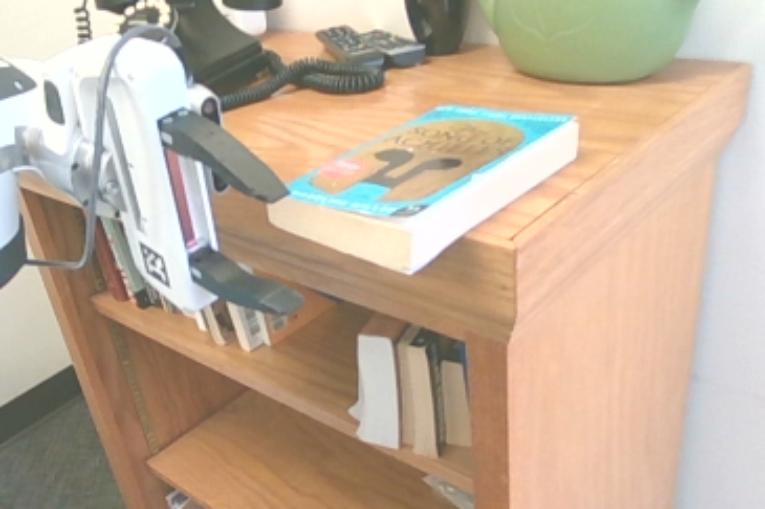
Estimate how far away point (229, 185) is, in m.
0.49
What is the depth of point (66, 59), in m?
0.54
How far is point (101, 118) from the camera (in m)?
0.55
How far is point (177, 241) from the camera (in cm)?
56.9
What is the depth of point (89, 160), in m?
0.58
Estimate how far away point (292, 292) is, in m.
0.54
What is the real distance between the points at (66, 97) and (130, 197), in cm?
8.2
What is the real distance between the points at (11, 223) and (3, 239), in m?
0.01
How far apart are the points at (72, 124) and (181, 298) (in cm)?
14.5
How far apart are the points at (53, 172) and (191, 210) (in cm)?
11.0
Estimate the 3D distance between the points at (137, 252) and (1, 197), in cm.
10.5
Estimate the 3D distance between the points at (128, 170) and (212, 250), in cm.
8.0
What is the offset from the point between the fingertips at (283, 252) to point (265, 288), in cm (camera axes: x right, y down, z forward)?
-1.4, 2.0, 3.9
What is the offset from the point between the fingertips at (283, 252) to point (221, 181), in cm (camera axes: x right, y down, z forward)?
-3.8, -4.2, -1.3
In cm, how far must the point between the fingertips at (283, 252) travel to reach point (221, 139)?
7.9
